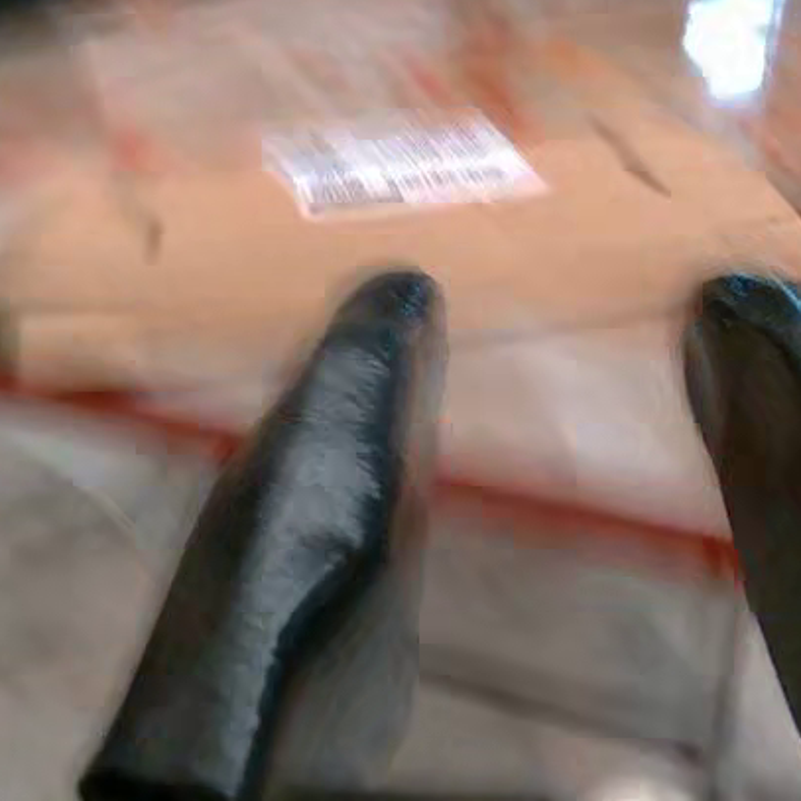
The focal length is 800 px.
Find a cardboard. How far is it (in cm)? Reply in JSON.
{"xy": [156, 280], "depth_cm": 26.6}
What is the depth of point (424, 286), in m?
0.093
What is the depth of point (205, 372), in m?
0.240
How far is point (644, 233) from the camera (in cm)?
30.0
